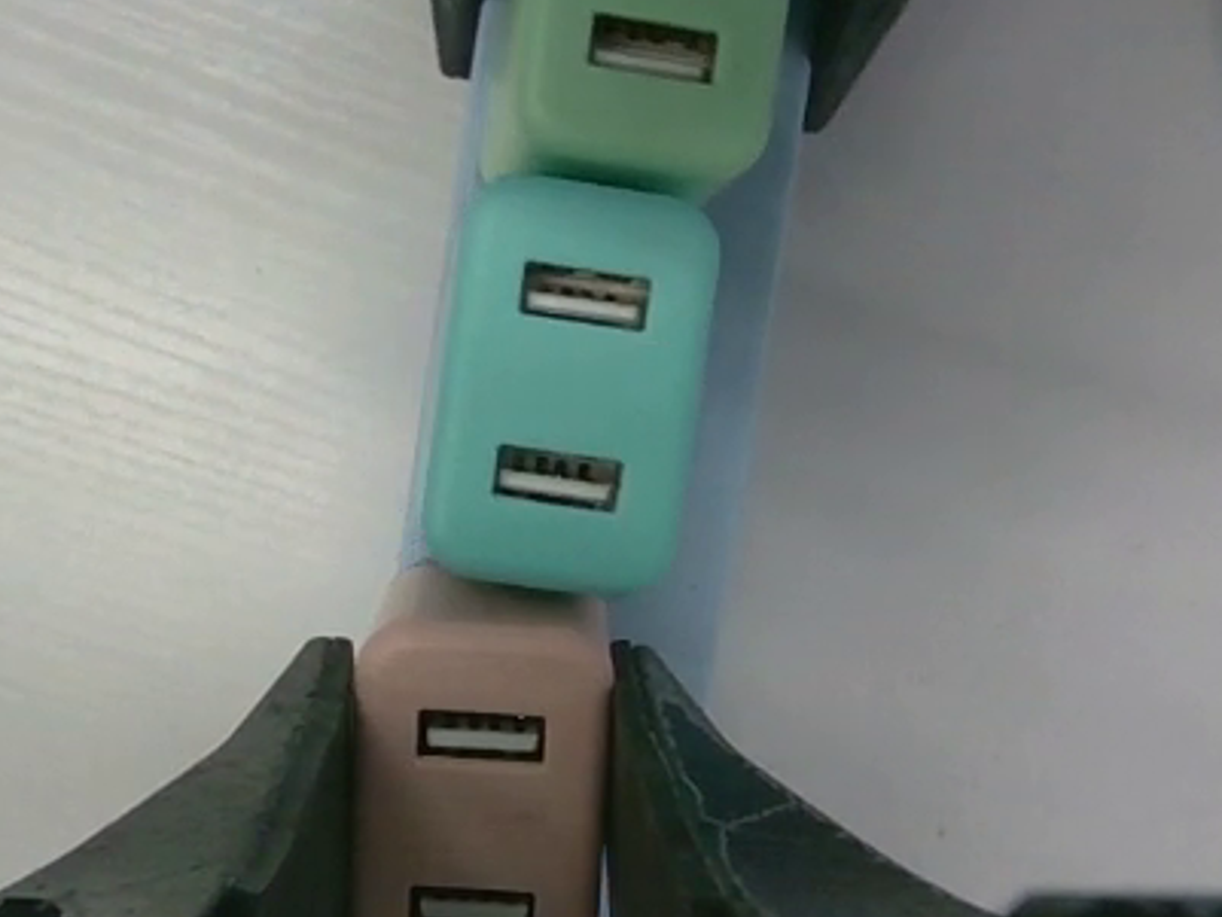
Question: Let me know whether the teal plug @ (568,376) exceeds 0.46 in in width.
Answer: yep

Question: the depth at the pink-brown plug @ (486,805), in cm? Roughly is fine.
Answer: ~13 cm

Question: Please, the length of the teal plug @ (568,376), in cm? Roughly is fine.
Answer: ~4 cm

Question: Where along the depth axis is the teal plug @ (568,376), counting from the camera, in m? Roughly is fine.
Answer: ~0.13 m

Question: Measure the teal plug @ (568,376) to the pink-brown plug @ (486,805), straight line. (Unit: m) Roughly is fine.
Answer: ~0.04 m

